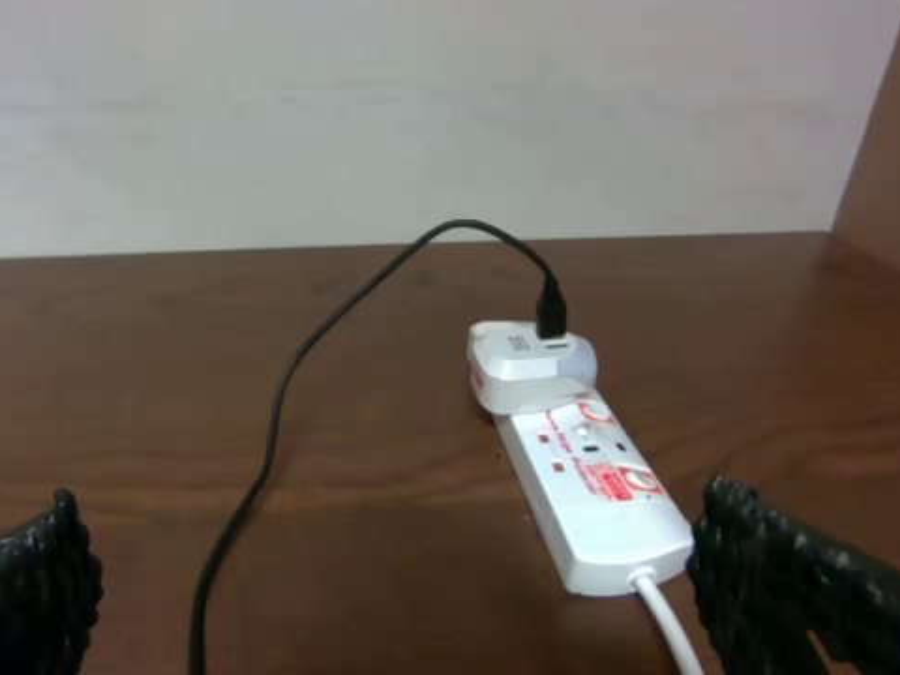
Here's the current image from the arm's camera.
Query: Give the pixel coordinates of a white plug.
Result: (527, 362)
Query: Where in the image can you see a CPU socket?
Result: No CPU socket in this image
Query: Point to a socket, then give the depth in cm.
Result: (591, 480), 30 cm
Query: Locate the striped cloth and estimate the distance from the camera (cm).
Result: Can't see any striped cloth
